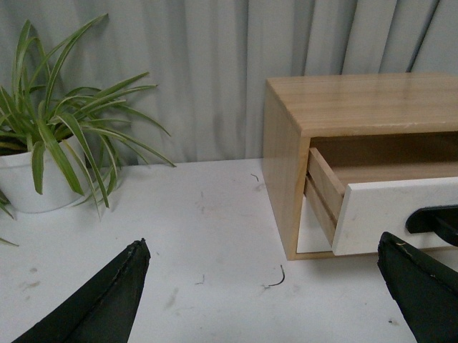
What's the sideways correction so the jaws line up with the drawer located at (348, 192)? A rough figure will do.
=> 92 millimeters right
With 50 millimeters more along my pointing direction, would I still be short of the drawer? Answer yes or no.
=> yes
